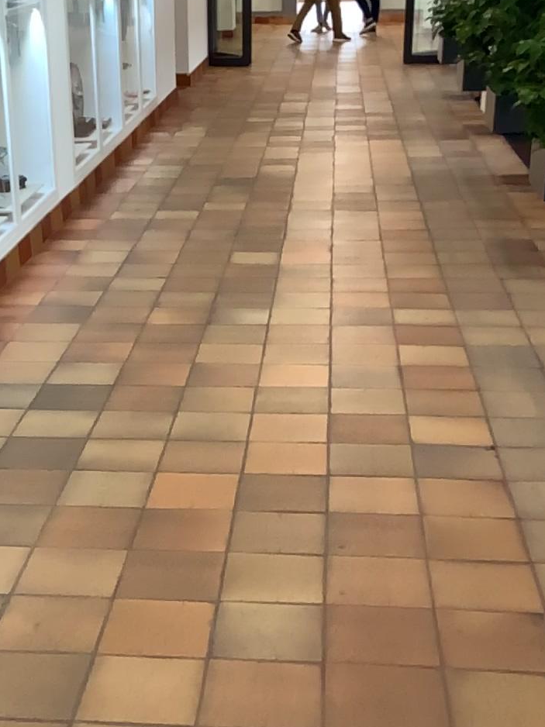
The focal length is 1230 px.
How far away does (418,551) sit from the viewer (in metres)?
3.13

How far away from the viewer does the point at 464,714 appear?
2.47 metres

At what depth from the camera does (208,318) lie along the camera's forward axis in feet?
16.3

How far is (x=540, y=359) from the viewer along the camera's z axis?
14.8ft

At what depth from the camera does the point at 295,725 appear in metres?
2.43

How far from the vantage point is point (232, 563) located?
3.07 metres

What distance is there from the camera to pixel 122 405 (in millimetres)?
4098

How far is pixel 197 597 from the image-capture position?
290cm

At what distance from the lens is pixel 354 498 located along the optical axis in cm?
341
